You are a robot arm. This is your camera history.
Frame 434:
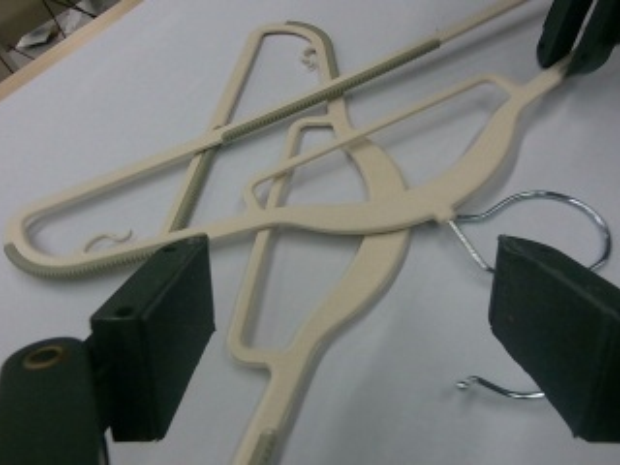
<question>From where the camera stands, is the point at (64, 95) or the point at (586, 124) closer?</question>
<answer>The nearer one is the point at (586, 124).</answer>
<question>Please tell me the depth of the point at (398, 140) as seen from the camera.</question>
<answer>Maybe 239 millimeters.</answer>
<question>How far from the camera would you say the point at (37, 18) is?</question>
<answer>About 1442 millimeters.</answer>
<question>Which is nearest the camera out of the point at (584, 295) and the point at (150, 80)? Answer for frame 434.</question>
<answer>I'd say the point at (584, 295).</answer>
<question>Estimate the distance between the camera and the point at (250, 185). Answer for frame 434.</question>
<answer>Depth: 238 millimeters.</answer>
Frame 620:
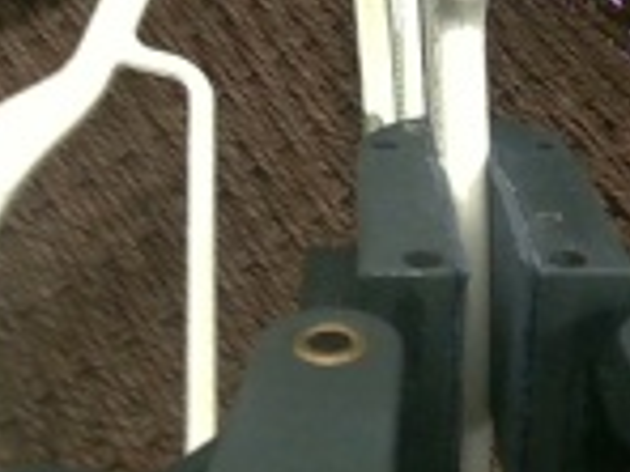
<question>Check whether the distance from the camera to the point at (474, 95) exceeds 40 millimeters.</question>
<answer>Yes</answer>
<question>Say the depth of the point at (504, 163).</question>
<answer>98 millimeters, roughly.</answer>
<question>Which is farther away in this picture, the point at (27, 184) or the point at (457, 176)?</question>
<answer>It's the point at (27, 184).</answer>
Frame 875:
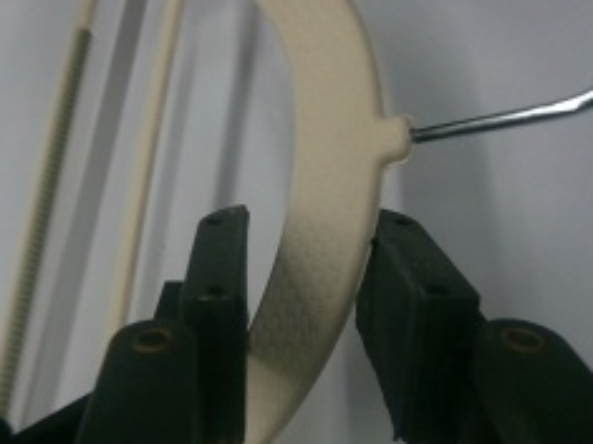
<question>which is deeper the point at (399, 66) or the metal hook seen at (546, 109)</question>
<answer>It's the point at (399, 66).</answer>
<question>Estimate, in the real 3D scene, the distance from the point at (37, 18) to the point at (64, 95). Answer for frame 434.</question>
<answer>roughly 1446 millimeters</answer>
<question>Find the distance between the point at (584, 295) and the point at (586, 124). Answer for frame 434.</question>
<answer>~190 millimeters</answer>
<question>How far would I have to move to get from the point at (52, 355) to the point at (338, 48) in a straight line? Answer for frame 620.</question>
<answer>I'd say 125 millimeters.</answer>
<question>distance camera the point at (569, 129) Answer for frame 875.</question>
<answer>Somewhere near 126 millimeters.</answer>
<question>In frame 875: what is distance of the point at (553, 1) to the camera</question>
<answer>Close to 138 millimeters.</answer>
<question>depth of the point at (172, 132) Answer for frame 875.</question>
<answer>It's roughly 181 millimeters from the lens.</answer>
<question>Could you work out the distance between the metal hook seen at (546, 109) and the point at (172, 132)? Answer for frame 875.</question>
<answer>Somewhere around 112 millimeters.</answer>
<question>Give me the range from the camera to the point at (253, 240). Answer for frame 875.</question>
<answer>About 150 millimeters from the camera.</answer>
